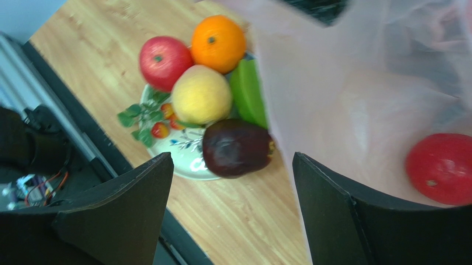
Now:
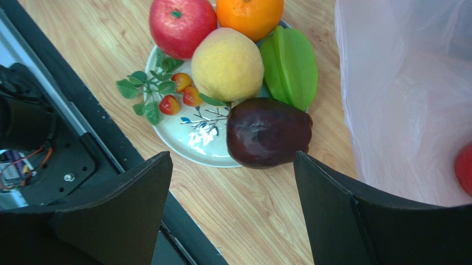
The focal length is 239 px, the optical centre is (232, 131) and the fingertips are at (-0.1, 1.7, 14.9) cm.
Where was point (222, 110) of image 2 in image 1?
[203, 131]
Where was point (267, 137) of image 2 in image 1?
[231, 150]
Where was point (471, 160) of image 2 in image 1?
[420, 160]
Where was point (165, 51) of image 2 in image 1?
[153, 87]
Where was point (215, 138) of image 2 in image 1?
[199, 155]
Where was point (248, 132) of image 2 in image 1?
[216, 147]
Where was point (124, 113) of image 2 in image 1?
[125, 139]
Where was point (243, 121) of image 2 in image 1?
[212, 139]
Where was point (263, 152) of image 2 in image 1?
[229, 163]
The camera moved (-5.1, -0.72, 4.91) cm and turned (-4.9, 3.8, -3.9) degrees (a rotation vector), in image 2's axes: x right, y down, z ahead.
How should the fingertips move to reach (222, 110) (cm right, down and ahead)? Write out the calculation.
In image 1: (203, 131)
Lens distortion: small
With the camera's turn undone = (203, 131) rotated by (4.9, -3.8, 3.9) degrees = (187, 108)
Parallax in x = 187 - 222 = -35 px
Pixels from centre = 187 - 232 = -45 px
Depth = (focal length * move right - pixels from centre * move ahead) / parallax = (239 * (-5.1) - (-45) * 4.91) / (-35) = (-1218.9 - (-220.95)) / (-35) = -997.95 / (-35) = 28.5 cm
Right of the camera = (x - centre x) * depth / focal length = (222 - 232) * 28.5 / 239 = -1.2 cm
Down from the camera = (y - centre y) * depth / focal length = (110 - 131) * 28.5 / 239 = -2.5 cm
From the fingertips = (right, down, depth) - fingertips = (-1.2, -2.5, 28.5) - (-0.1, 1.7, 14.9) = (-1.1, -4.2, 13.6) cm
Between the fingers? no
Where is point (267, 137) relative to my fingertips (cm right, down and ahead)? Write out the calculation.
In image 1: (231, 150)
Lens distortion: small
With the camera's turn undone = (231, 150) rotated by (4.9, -3.8, 3.9) degrees = (215, 129)
Parallax in x = 215 - 267 = -52 px
Pixels from centre = 215 - 232 = -17 px
Depth = (focal length * move right - pixels from centre * move ahead) / parallax = (239 * (-5.1) - (-17) * 4.91) / (-52) = (-1218.9 - (-83.47)) / (-52) = -1135.43 / (-52) = 21.8 cm
Right of the camera = (x - centre x) * depth / focal length = (267 - 232) * 21.8 / 239 = 3.2 cm
Down from the camera = (y - centre y) * depth / focal length = (137 - 131) * 21.8 / 239 = 0.5 cm
From the fingertips = (right, down, depth) - fingertips = (3.2, 0.5, 21.8) - (-0.1, 1.7, 14.9) = (3.3, -1.2, 6.9) cm
Between the fingers? no
